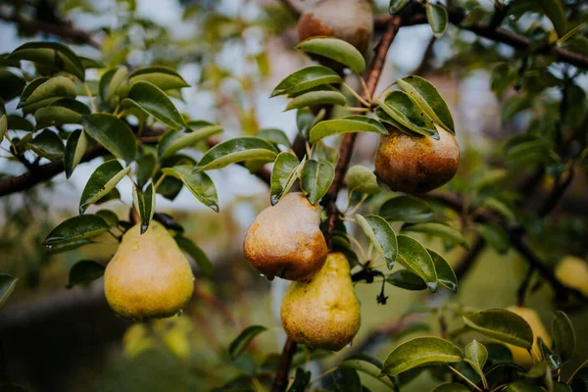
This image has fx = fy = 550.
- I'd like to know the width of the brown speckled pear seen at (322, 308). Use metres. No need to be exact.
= 0.06
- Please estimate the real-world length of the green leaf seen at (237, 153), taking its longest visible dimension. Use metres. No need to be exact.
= 0.07
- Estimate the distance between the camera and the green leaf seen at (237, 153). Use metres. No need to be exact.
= 0.46
